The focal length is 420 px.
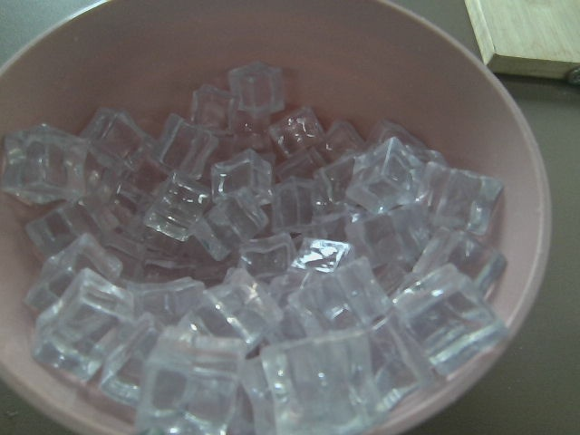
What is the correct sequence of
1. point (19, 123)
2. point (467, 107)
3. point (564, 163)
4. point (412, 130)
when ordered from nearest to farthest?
1. point (19, 123)
2. point (467, 107)
3. point (412, 130)
4. point (564, 163)

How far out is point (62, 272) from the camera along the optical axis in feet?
0.511

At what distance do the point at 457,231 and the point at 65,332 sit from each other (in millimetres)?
144

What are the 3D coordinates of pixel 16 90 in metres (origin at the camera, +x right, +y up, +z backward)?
(-0.107, 0.051, -0.163)

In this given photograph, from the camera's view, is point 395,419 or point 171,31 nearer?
point 395,419

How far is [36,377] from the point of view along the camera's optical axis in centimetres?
12.2

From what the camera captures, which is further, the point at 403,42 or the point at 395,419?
the point at 403,42

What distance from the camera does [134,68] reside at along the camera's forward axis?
0.659ft

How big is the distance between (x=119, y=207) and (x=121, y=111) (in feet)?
0.150

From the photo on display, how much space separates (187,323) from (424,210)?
0.105 meters

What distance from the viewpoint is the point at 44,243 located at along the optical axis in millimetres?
169

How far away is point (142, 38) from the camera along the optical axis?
0.637 feet

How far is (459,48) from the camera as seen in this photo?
180 mm

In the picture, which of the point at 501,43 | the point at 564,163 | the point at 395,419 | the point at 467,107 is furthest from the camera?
the point at 501,43

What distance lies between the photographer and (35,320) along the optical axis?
0.469 ft

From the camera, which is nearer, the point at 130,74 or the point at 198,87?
the point at 130,74

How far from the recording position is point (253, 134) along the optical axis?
0.755 feet

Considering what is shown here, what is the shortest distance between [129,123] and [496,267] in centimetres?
17.2

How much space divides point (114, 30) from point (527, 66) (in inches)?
11.11

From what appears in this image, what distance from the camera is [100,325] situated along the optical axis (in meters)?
0.139

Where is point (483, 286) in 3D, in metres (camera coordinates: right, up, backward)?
(0.069, -0.024, -0.150)

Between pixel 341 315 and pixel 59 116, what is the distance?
146 millimetres

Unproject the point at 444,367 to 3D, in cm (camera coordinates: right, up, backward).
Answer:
(4.7, -4.5, -13.0)
